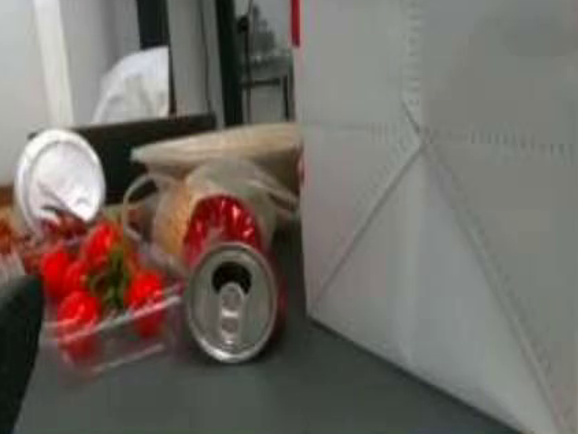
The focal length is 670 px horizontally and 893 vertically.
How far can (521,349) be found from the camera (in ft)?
0.872

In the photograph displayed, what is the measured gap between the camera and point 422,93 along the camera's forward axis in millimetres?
305

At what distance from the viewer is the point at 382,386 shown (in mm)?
327

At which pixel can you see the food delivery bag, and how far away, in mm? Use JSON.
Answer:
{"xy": [556, 74], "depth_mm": 237}

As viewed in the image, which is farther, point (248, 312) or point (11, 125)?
point (11, 125)

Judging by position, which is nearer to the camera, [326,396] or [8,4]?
[326,396]

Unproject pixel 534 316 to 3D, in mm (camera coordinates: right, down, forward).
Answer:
(93, 29, 257)

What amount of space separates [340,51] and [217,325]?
0.128m

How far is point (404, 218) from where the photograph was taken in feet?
1.062

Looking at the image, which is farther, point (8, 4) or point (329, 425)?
point (8, 4)

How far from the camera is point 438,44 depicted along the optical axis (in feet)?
0.960

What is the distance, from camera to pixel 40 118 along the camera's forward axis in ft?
2.922

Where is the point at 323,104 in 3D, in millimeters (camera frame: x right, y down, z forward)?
(18, -45, 368)

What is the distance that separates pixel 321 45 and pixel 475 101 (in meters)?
0.113

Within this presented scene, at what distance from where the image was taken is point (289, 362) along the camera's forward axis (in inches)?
14.27

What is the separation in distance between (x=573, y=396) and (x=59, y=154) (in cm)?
51.3

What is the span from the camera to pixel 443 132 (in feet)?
0.967

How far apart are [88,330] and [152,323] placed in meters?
0.038
